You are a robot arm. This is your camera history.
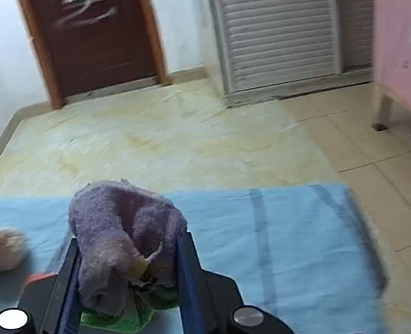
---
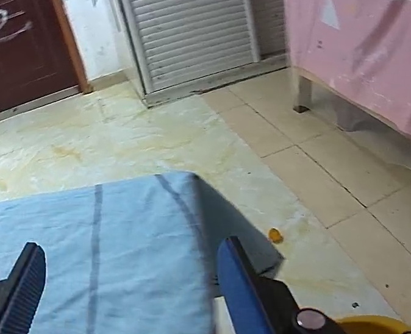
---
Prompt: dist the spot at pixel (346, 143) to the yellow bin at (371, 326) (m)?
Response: Straight line: 1.44 meters.

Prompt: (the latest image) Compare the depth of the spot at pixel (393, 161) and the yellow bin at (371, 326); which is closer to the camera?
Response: I'd say the yellow bin at (371, 326).

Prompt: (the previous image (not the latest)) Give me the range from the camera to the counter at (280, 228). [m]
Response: 0.29 meters from the camera.

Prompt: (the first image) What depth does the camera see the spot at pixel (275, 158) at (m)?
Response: It's about 1.74 meters away.

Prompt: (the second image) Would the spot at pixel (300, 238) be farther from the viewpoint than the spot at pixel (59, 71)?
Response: no

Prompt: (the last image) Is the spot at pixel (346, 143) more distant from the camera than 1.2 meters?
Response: yes

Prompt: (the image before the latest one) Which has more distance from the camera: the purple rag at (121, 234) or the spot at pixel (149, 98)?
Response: The spot at pixel (149, 98) lies farther out.

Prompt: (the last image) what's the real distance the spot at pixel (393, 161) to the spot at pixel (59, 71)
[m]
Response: Around 2.22 meters, point to point.

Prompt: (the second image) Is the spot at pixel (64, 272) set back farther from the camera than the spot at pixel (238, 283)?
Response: yes

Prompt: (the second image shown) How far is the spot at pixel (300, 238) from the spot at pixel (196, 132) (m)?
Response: roughly 0.87 meters

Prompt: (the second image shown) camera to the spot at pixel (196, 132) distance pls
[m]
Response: 1.90 meters from the camera.

